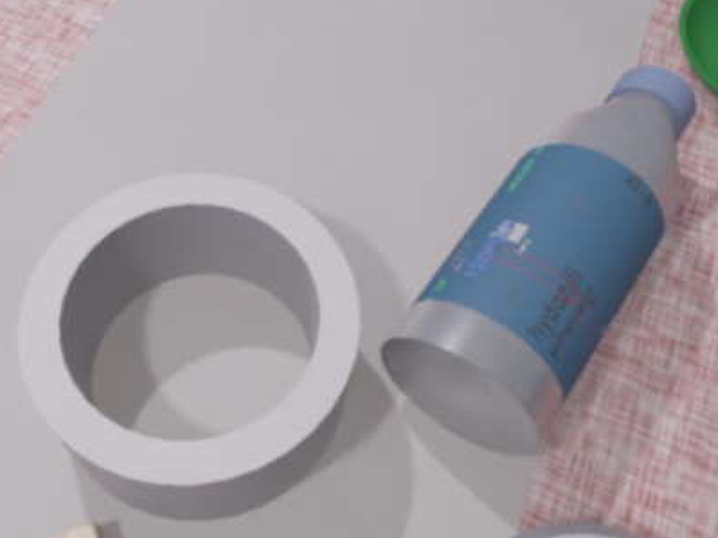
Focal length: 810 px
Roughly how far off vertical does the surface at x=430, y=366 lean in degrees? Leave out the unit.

0

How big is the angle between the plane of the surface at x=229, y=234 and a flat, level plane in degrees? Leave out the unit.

90

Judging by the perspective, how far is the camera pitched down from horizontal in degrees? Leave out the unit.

61

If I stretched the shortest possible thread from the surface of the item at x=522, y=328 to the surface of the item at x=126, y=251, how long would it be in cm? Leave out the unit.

0.9

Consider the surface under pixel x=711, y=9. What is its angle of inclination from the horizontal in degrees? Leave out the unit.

41

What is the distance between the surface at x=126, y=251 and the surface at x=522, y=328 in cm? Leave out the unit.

12.6

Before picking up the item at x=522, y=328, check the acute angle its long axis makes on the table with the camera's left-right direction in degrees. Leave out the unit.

56

